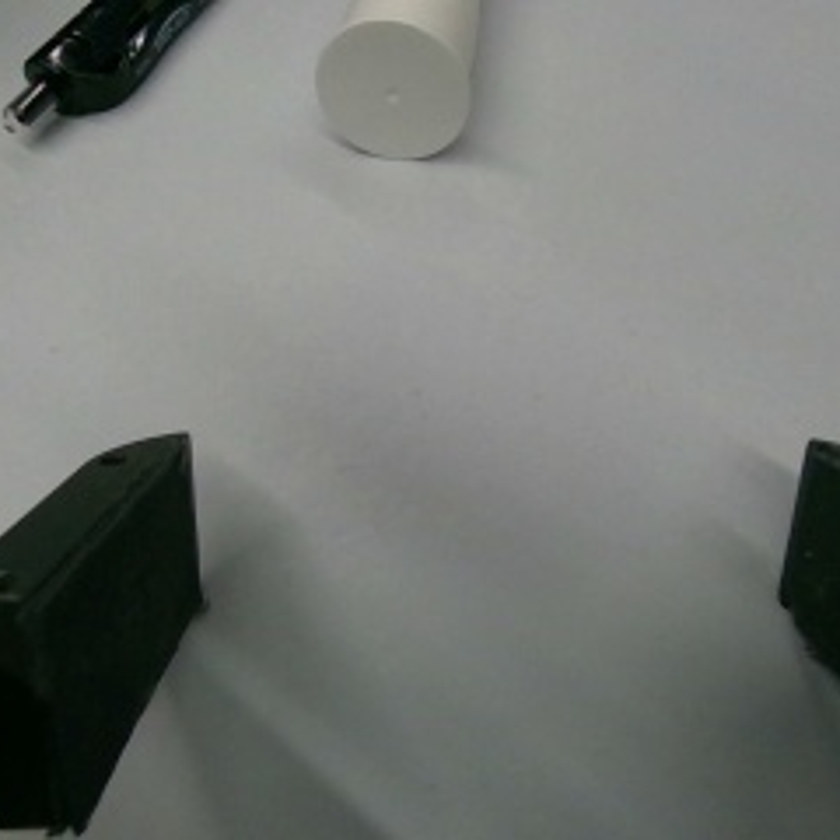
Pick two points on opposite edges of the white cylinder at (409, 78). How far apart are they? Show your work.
True size ≈ 2.6 cm
Opposite edges: (316, 78), (470, 78)
Size in the image = 470 − 316 = 154 px
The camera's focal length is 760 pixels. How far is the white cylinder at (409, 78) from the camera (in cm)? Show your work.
Distance from the camera = focal length × true size / size in the image = 760 × 2.6 / 154 = 12.8 cm
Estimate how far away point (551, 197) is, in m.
0.135
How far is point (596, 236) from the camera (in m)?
0.130
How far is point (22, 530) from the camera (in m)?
0.067
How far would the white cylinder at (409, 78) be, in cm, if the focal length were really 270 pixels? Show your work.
Distance from the camera = focal length × true size / size in the image = 270 × 2.6 / 154 = 4.6 cm
